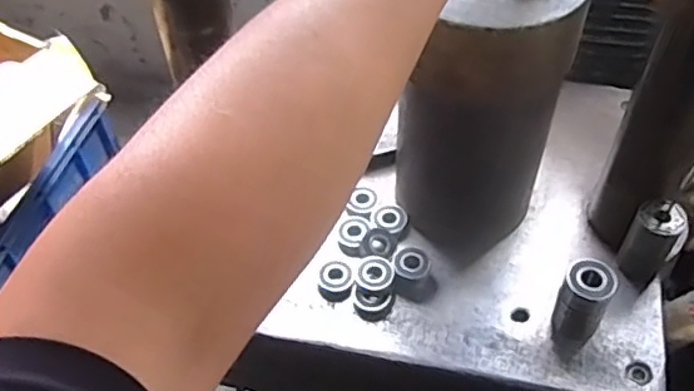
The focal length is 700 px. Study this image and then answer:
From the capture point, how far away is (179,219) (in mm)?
244

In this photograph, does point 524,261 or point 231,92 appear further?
point 524,261

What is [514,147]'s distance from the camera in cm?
59.4

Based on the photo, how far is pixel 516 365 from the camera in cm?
57.5

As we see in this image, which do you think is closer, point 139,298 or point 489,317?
point 139,298

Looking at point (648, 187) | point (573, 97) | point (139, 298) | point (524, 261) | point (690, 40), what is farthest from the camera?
point (573, 97)

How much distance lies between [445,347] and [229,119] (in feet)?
1.250

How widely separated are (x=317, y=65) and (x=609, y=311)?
0.430 m

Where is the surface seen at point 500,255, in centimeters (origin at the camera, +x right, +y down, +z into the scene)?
(14.3, 5.5, 64.8)

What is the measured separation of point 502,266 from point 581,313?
8.8 centimetres

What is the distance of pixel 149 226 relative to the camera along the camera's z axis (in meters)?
0.239

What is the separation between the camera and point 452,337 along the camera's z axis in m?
0.590

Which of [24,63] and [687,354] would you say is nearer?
[687,354]

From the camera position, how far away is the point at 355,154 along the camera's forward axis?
12.29 inches

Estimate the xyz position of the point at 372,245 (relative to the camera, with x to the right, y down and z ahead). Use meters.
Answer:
(0.024, 0.046, 0.643)

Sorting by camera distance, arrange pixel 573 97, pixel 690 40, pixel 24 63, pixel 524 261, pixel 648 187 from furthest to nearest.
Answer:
pixel 24 63 → pixel 573 97 → pixel 524 261 → pixel 648 187 → pixel 690 40

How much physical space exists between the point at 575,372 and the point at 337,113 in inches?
15.19

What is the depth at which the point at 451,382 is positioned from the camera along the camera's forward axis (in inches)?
32.94

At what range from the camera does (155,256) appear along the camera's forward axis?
238 mm

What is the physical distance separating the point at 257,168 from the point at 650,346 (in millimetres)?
451

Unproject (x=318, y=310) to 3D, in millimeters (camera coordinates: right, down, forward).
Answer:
(-25, 101, 616)

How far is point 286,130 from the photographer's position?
0.885ft

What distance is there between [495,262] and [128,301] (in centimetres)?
45.9
